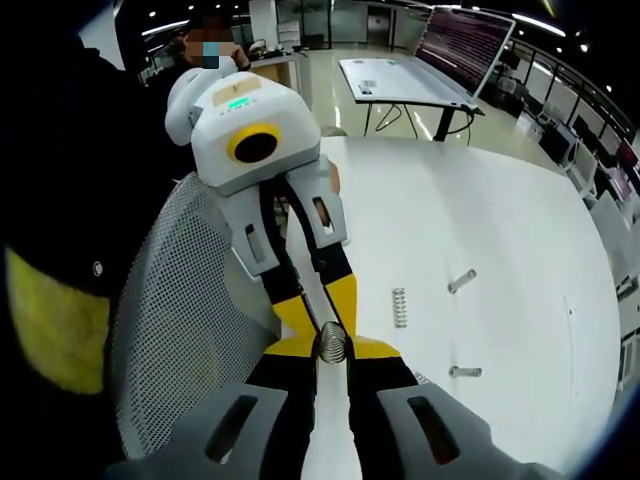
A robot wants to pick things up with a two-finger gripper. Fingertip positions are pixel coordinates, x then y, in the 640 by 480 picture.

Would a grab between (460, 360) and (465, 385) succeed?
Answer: Yes

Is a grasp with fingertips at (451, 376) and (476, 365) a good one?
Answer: Yes

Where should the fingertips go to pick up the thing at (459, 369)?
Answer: [[454, 385], [473, 358]]

